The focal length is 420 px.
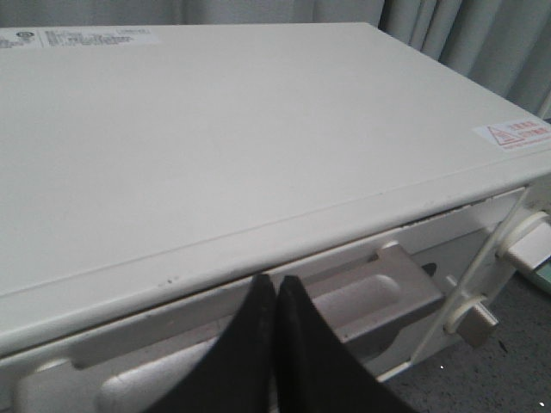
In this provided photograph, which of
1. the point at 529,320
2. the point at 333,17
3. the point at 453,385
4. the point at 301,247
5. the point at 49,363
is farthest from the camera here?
the point at 333,17

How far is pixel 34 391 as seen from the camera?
9.2cm

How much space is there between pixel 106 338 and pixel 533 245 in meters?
0.220

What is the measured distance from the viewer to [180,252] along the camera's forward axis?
112mm

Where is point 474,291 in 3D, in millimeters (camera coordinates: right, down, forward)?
(118, 60, 254)

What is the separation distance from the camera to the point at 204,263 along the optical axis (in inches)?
4.32

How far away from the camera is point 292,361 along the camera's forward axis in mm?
75

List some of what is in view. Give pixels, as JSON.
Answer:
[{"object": "door handle", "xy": [370, 297]}]

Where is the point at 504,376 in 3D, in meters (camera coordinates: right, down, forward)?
(0.167, 0.137, 0.314)

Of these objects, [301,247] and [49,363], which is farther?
[301,247]

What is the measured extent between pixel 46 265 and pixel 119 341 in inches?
1.01

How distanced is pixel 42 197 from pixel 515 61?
2.135 ft

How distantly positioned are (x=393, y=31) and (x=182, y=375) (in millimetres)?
495

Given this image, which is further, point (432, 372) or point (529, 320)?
point (529, 320)

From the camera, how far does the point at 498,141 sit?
0.202 m

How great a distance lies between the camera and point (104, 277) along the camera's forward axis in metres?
0.103

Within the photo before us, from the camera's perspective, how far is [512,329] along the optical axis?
34.8cm

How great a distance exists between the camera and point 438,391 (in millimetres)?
300
